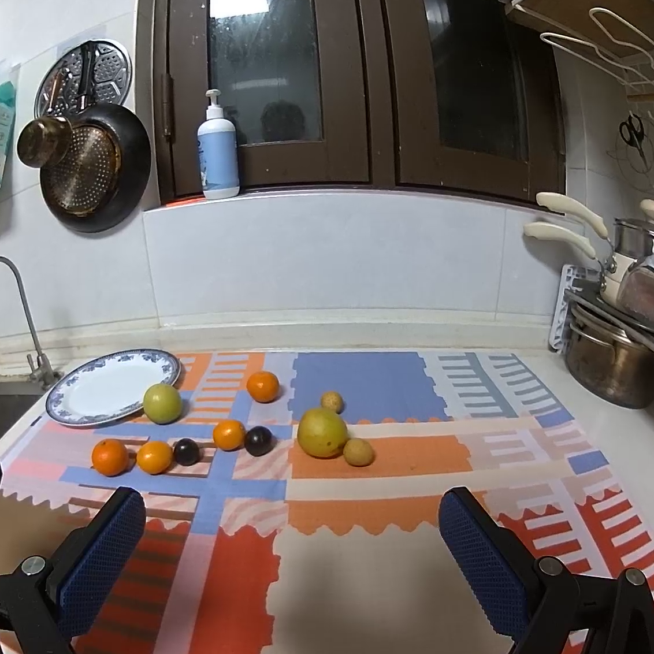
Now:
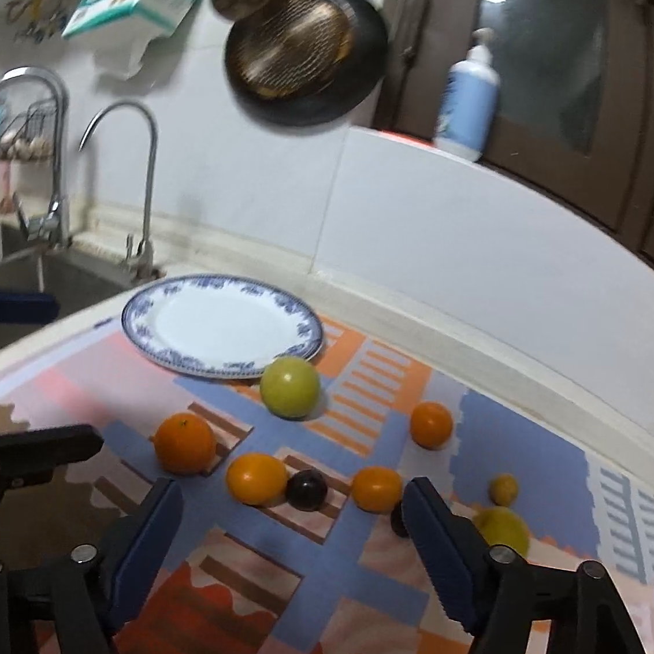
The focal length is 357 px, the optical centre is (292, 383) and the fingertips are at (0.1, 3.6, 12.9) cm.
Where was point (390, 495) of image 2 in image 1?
[238, 433]
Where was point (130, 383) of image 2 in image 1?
[67, 444]
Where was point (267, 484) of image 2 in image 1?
[160, 456]
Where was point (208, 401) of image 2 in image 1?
[118, 434]
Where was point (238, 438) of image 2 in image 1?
[141, 445]
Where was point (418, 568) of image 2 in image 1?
[274, 468]
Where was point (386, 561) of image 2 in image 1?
[250, 472]
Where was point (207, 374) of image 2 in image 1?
[111, 418]
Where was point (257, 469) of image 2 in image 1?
[151, 450]
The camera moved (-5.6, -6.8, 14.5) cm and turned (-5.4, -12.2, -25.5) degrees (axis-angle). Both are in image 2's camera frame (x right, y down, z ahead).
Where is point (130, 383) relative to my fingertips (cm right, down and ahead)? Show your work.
Same point in image 1: (67, 444)
Lens distortion: too large to triangulate
Depth by eye ≈ 28.1 cm
Right of the camera ≈ -13.8 cm
Down from the camera ≈ 0.0 cm
Offset = (right, down, depth) − fingertips = (-13.8, 0.0, 28.1) − (0.1, 3.6, 12.9) = (-13.9, -3.6, 15.2) cm
Between the fingers? no
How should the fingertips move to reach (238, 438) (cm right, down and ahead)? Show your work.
Same point in image 1: (141, 445)
Lens distortion: small
Corrected for the turn = (141, 445) rotated by (5.4, 12.2, 25.5) degrees = (219, 359)
Shift in y = 359 − 438 = -79 px
Pixels from centre = 359 − 383 = -24 px
Depth = (focal length × move down − pixels from centre × move ahead) / shift = (357 × (-6.8) − (-24) × 14.5) / (-79) = (-2427.6 − (-348)) / (-79) = -2079.6 / (-79) = 26.3 cm
Right of the camera = (x − centre x) × depth / focal length = (238 − 292) × 26.3 / 357 = -4.0 cm
Down from the camera = (y − centre y) × depth / focal length = (438 − 383) × 26.3 / 357 = 4.1 cm
Offset = (right, down, depth) − fingertips = (-4.0, 4.1, 26.3) − (0.1, 3.6, 12.9) = (-4.1, 0.5, 13.4) cm
Between the fingers? no
